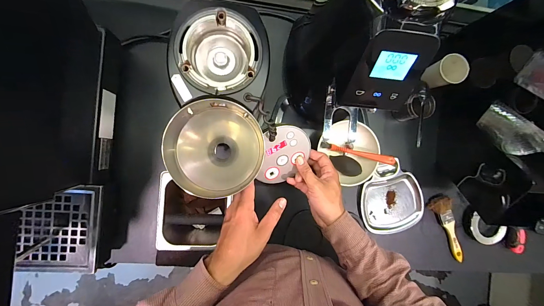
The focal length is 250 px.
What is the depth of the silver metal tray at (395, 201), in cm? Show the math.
Opposite edges: (395, 158), (395, 233)
True size ≈ 18.9 cm
Size in the image = 233 − 158 = 75 px
Depth = focal length × true size ÷ size in the image = 250 × 18.9 ÷ 75 = 63.0 cm
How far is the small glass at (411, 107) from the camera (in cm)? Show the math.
Opposite edges: (391, 112), (435, 108)
True size ≈ 10.5 cm
Size in the image = √((435 − 391)² + (112 − 108)²) = 44 px
Depth = focal length × true size ÷ size in the image = 250 × 10.5 ÷ 44 = 59.7 cm
